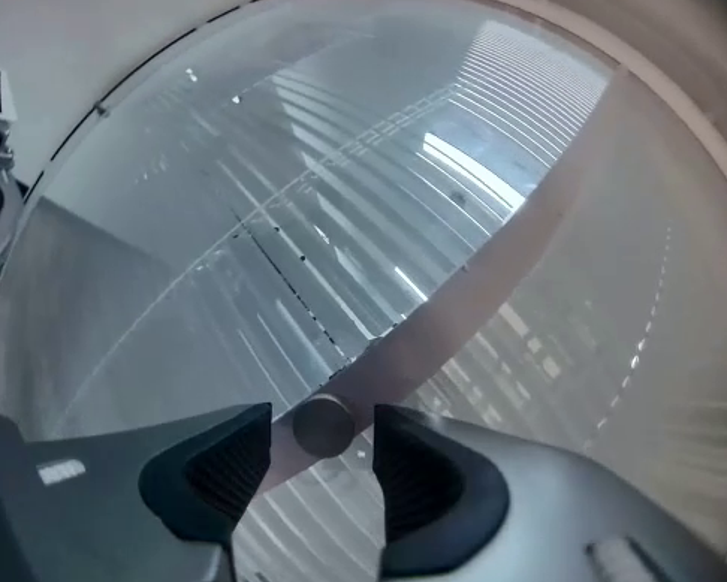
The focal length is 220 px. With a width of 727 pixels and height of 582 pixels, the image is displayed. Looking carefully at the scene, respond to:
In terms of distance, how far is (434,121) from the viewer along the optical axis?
200mm

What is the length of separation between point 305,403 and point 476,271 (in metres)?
0.12

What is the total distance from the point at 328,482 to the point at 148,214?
1.074ft

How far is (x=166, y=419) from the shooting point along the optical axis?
12.2 centimetres

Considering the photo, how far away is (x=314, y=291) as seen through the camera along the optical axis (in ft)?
0.50

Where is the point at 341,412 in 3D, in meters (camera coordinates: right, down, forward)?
(-0.009, 0.055, 0.096)

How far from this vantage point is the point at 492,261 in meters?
0.13

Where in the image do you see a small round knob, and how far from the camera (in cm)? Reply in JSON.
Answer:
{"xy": [323, 424], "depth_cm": 9.4}

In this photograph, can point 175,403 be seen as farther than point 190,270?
No

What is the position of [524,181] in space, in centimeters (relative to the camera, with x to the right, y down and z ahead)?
(14.4, -9.5, 17.5)

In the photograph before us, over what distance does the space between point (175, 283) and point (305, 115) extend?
227mm

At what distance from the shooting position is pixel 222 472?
0.155ft

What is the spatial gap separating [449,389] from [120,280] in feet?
1.11

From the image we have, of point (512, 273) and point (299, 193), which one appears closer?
point (512, 273)

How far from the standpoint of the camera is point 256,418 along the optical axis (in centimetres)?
7.3

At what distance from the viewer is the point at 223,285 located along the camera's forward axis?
0.519 ft

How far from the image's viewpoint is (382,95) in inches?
8.64

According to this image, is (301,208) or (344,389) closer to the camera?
(344,389)
